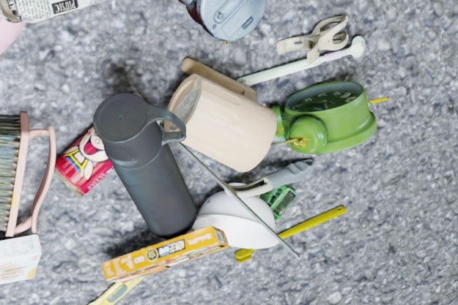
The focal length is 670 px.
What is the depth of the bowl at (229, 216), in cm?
90.3
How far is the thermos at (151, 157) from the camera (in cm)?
76.5
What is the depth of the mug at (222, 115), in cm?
78.9
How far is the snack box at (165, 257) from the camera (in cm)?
86.6
